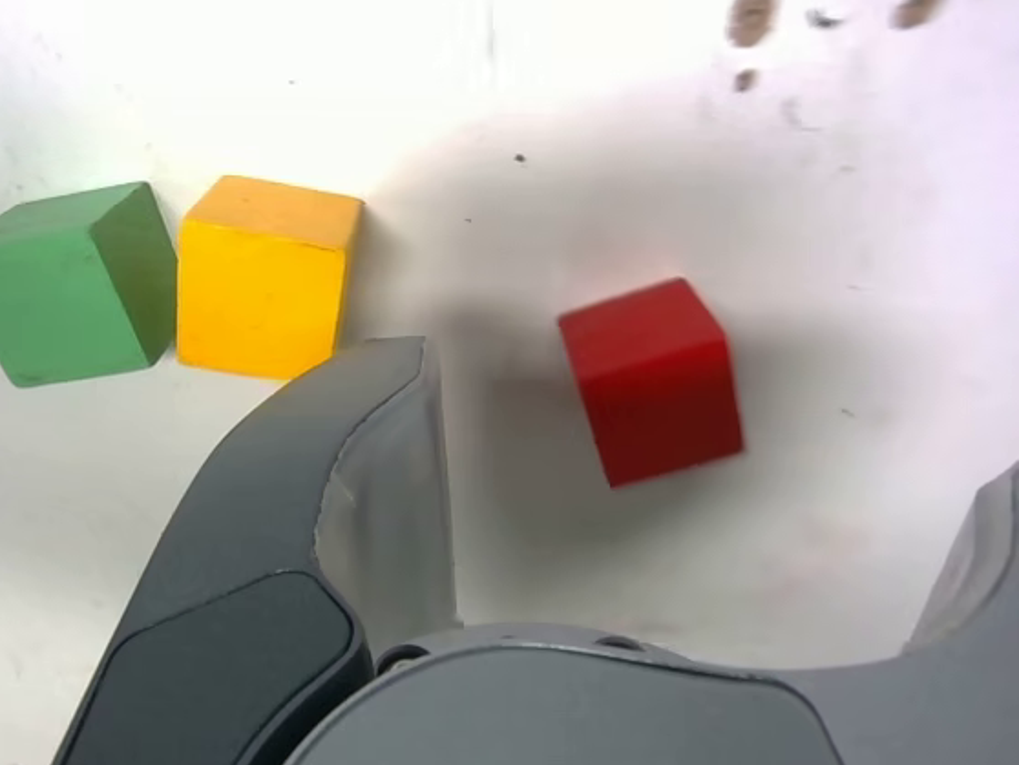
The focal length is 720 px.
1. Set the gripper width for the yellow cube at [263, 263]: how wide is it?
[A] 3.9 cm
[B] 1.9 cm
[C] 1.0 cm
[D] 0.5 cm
A
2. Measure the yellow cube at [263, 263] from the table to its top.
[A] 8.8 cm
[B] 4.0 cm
B
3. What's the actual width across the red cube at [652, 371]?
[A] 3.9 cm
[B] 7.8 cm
A
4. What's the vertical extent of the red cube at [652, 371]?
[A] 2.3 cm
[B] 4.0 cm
B
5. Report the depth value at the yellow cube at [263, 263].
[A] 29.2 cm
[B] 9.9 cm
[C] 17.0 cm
C
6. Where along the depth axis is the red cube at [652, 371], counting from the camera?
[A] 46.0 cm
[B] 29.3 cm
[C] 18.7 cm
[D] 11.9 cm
C
